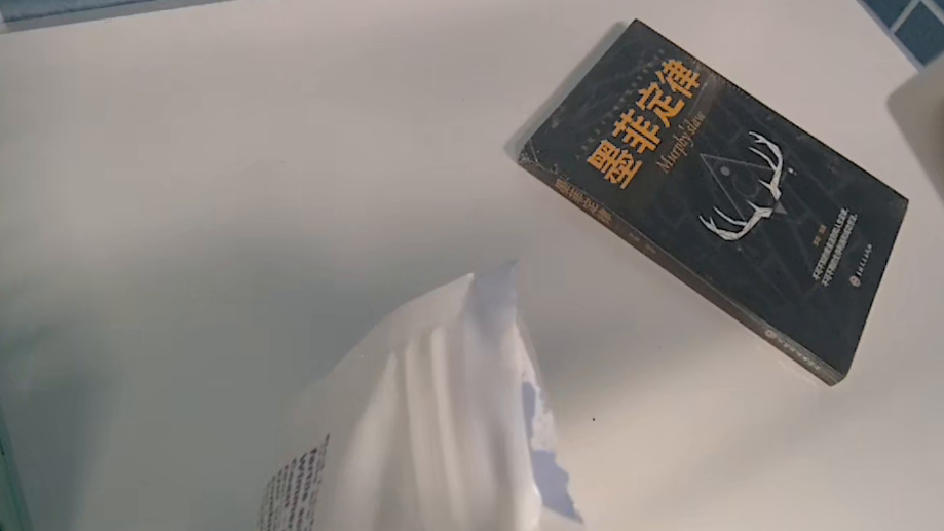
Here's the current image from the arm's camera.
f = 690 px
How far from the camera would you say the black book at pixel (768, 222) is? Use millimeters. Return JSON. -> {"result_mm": 396}
